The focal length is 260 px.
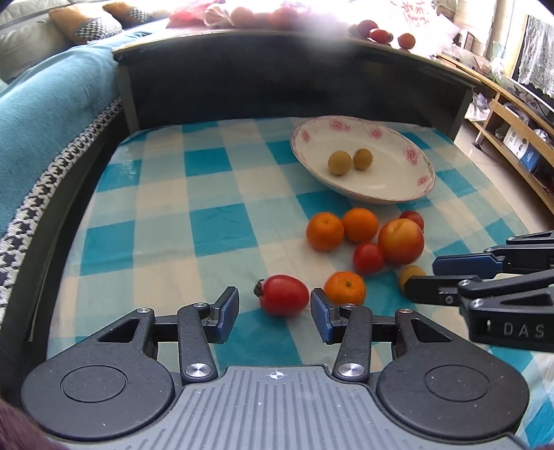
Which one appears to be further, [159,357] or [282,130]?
[282,130]

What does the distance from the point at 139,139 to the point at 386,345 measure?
39.6cm

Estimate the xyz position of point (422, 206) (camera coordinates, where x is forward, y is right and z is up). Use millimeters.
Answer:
(274, 174, 33)

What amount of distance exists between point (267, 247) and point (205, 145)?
18.5 centimetres

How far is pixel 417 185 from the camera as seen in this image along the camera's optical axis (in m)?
0.272

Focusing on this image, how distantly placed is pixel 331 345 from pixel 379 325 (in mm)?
89

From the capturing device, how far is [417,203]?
0.277 m

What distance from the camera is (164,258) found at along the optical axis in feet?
0.673

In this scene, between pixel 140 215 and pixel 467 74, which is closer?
pixel 140 215

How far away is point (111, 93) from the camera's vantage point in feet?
1.025

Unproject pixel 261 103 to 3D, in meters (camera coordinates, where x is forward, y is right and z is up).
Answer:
(0.357, -0.023, 0.198)

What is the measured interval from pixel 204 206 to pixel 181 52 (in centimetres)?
22.1

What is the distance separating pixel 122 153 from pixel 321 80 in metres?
0.307

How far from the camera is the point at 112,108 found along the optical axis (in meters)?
0.326

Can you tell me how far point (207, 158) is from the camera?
0.304 meters

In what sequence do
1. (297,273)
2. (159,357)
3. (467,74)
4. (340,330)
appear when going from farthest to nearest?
(467,74)
(297,273)
(159,357)
(340,330)

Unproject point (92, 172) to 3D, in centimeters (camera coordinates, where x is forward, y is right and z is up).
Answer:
(28.4, -25.4, 8.5)

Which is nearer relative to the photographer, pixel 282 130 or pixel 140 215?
pixel 140 215

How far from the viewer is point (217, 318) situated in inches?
4.11

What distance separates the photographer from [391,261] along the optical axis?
209 millimetres

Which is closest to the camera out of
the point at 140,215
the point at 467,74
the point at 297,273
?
the point at 297,273

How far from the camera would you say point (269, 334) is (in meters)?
0.174

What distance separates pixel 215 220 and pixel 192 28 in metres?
0.444
